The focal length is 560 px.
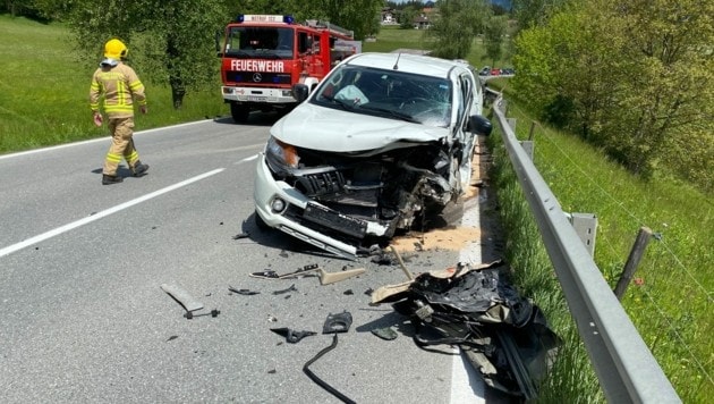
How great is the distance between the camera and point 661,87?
21672 mm

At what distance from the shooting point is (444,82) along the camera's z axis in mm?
6906

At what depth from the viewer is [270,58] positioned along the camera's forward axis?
15.3m

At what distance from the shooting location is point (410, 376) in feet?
10.9

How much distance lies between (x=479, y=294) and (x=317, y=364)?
1.23 metres

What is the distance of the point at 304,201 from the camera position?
17.0 feet

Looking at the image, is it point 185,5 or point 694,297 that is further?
point 185,5

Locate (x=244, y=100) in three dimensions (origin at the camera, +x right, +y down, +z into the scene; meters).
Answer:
(-3.11, -2.80, 15.53)

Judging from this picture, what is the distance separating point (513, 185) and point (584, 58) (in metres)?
22.9

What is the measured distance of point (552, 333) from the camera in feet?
10.8

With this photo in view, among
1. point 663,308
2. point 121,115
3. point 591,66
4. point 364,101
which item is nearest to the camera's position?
point 663,308

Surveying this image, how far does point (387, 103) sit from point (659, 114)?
20.1 m

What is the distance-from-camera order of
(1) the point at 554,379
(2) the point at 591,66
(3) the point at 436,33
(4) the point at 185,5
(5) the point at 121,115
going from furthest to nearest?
(3) the point at 436,33 → (2) the point at 591,66 → (4) the point at 185,5 → (5) the point at 121,115 → (1) the point at 554,379

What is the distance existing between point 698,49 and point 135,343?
25170mm

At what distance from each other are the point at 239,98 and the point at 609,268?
12.4m

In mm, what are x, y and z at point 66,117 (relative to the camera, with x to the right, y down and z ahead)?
(-7391, -2147, 14312)

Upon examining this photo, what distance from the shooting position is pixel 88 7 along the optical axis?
1673 cm

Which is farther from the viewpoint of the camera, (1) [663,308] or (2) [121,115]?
(2) [121,115]

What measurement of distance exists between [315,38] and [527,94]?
18.7 metres

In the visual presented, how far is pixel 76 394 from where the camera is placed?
2986 mm

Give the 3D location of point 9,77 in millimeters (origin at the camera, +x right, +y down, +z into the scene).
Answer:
(-17326, -6190, 28078)

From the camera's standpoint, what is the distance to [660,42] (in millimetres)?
23344

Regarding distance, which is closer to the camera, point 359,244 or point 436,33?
point 359,244
